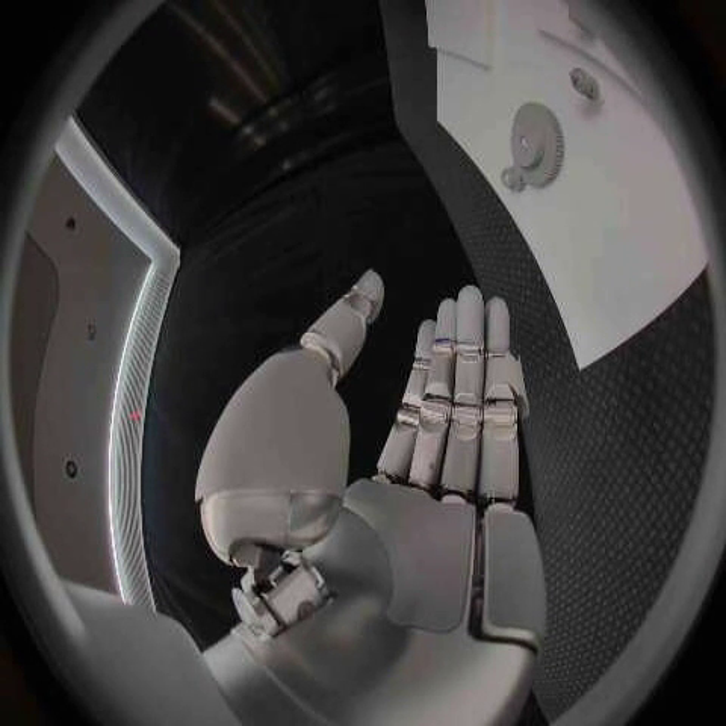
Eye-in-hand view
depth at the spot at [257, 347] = 65 cm.
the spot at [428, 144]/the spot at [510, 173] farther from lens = The spot at [428, 144].
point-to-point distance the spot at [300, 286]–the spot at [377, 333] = 31 cm.
